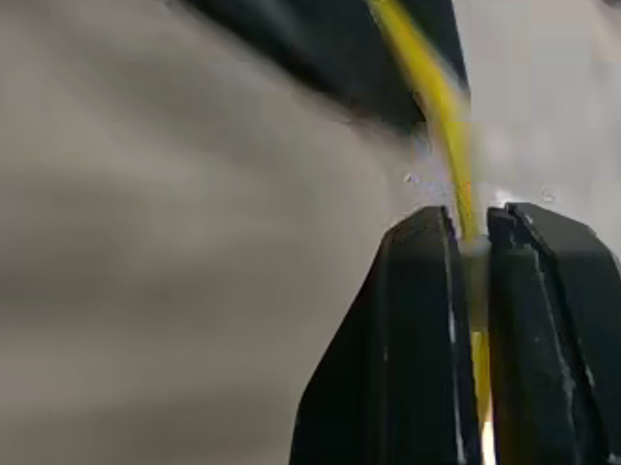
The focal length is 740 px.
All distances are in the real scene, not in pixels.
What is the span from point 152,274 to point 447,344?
0.393ft

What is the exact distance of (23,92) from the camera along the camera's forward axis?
17.2 cm

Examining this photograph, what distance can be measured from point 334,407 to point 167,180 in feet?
0.422

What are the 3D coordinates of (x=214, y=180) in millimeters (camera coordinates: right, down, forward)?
(-24, -14, 193)

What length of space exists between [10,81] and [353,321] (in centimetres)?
12.8

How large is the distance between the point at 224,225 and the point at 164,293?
0.081ft

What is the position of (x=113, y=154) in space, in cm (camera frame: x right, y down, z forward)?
(-4.6, -1.9, 18.0)

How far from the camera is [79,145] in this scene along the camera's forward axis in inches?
6.92

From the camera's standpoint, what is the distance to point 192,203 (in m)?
0.188

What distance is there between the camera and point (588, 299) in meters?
0.068

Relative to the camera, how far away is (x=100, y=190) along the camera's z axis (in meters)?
0.175

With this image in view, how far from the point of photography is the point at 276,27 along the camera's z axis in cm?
9.5

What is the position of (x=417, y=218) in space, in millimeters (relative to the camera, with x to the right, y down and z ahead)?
(12, -2, 85)

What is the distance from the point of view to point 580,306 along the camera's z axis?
0.221 feet

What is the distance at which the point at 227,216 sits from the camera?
0.192m

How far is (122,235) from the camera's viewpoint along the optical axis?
175 mm
